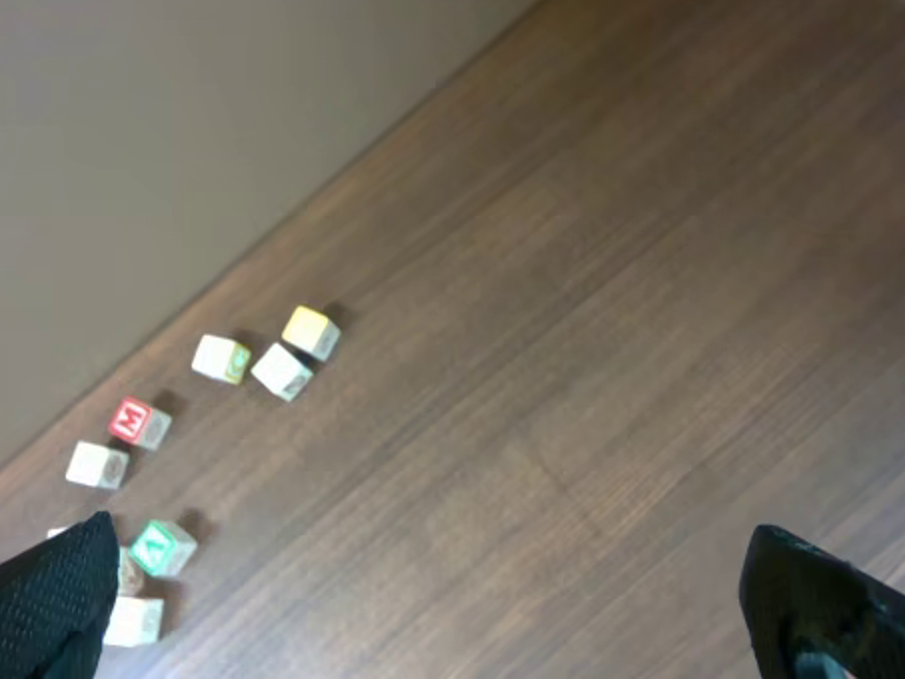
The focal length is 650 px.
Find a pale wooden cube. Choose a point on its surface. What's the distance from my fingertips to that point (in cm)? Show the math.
Where the fingertips would meet: pixel (428, 555), depth ≈ 9.5 cm
Pale wooden cube: pixel (100, 462), depth ≈ 51.9 cm
Forward = object depth − fingertip depth = 51.9 − 9.5 = 42.4 cm
Right of the fingertips ≈ -26.5 cm
Down from the fingertips ≈ 8.2 cm
Distance = √(forward² + right² + down²) = √(42.4² + (-26.5)² + 8.2²) = 50.7 cm
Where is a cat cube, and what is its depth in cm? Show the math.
Position in the image: (162, 548)
Edge pixels: (142, 532), (183, 564)
Apparent span = √((183 − 142)² + (564 − 532)²) = 52 px
Physical span ≈ 3.9 cm
Depth = focal length × physical span / apparent span = 650 × 3.9 / 52 = 48.8 cm
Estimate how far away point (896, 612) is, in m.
0.07
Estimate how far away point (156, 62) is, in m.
0.42
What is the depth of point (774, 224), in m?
0.50
